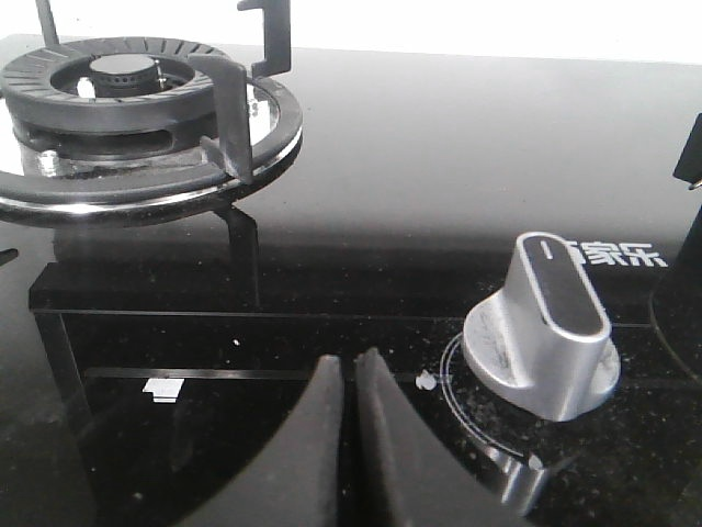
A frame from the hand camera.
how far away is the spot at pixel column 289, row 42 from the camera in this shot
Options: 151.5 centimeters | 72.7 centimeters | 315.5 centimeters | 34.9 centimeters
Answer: 34.9 centimeters
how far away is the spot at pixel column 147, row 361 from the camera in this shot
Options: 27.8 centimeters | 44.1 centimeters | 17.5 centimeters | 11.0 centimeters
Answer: 17.5 centimeters
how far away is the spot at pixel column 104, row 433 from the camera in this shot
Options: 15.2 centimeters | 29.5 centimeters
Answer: 15.2 centimeters
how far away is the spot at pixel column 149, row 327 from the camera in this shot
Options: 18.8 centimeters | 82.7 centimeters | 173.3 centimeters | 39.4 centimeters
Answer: 18.8 centimeters
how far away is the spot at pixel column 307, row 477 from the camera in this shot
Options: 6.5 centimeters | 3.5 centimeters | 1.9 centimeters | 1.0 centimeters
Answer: 6.5 centimeters
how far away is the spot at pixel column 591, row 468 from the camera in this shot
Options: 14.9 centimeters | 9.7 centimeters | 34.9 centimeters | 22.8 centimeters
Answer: 14.9 centimeters
